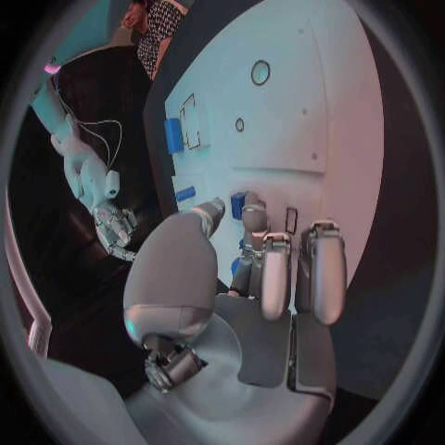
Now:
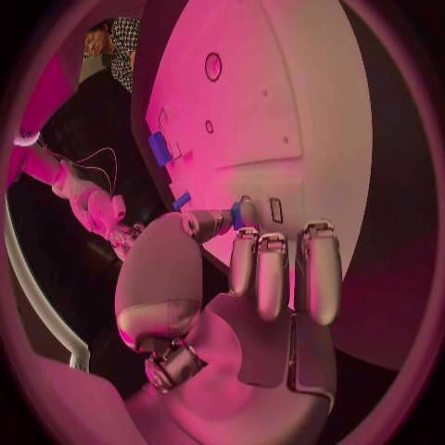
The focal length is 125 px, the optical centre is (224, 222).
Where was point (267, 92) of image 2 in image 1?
[306, 111]
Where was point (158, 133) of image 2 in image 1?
[176, 119]
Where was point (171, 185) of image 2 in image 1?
[173, 176]
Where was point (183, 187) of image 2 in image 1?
[188, 181]
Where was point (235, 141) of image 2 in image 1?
[265, 145]
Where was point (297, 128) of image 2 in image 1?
[324, 149]
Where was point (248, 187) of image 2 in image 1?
[265, 192]
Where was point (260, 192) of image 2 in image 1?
[276, 199]
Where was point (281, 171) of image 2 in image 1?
[303, 184]
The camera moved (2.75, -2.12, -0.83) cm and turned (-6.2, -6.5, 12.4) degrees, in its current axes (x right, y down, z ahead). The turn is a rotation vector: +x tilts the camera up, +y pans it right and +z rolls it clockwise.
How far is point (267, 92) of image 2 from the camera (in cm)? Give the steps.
In image 1: (306, 111)
Lens distortion: too large to triangulate
Depth ≈ 6.7 cm
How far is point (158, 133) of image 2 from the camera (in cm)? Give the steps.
In image 1: (176, 119)
Lens distortion: too large to triangulate
Depth ≈ 21.1 cm
